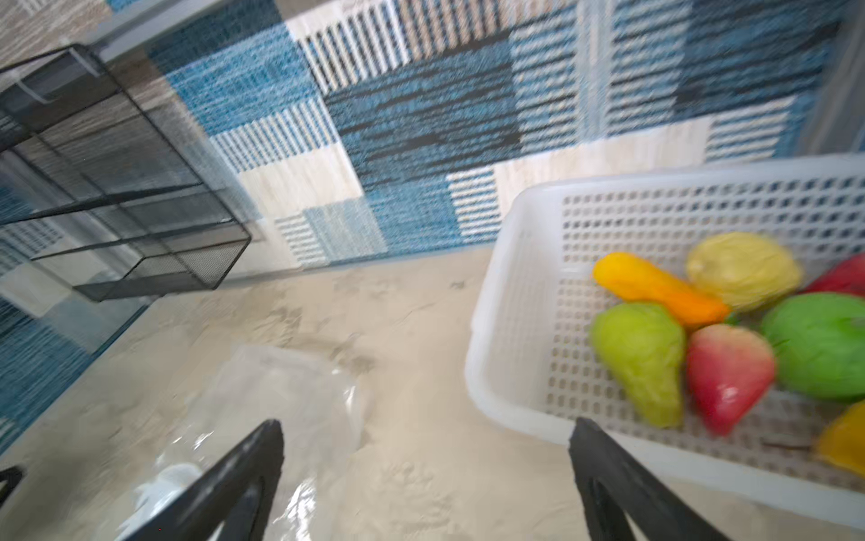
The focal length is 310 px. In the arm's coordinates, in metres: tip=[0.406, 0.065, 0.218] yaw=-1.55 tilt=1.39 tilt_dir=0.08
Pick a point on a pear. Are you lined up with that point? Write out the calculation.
Pear: at (641, 361)
Where the gripper would land, going straight down: below the image
Gap right in the image ≈ 0.128 m
Gap up in the image ≈ 0.096 m
Image right, in the arm's axes = (cos(yaw), sin(yaw)) = (cos(-1.55), sin(-1.55)) = (0.021, -1.000)
Image up, in the arm's axes = (-sin(yaw), cos(yaw)) = (1.000, 0.021)
Move = gap right * image right + gap up * image up = 0.128 * (0.021, -1.000) + 0.096 * (1.000, 0.021) = (0.099, -0.126) m
New position = tip + move = (0.406, 0.065) + (0.099, -0.126) = (0.505, -0.061) m
Distance to move = sqrt(0.099^2 + (-0.126)^2) = 0.160 m
Lined up (within 0.02 m)? 0.160 >= 0.02, so no
